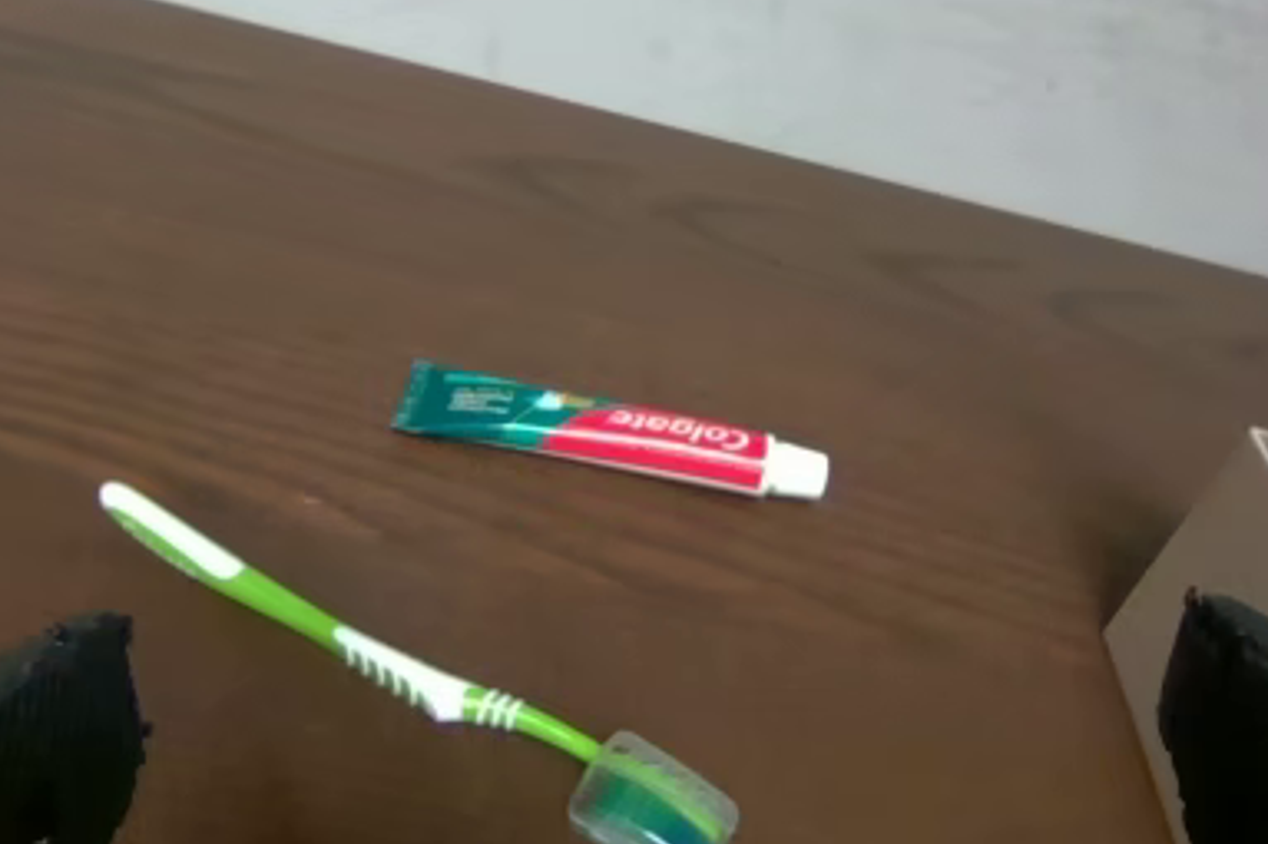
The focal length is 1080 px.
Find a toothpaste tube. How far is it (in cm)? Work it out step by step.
Location: (478, 408)
Opposite edges: (406, 395), (824, 480)
Span in pixels = √((824 − 406)² + (480 − 395)²) = 427 px
Real span ≈ 14.5 cm
Depth = focal length × real span ÷ span in pixels = 1080 × 14.5 ÷ 427 = 36.7 cm
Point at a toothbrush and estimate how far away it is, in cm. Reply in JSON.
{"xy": [657, 812], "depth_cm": 25.2}
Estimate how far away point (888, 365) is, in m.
0.466
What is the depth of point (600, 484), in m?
0.362
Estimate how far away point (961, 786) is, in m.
0.295
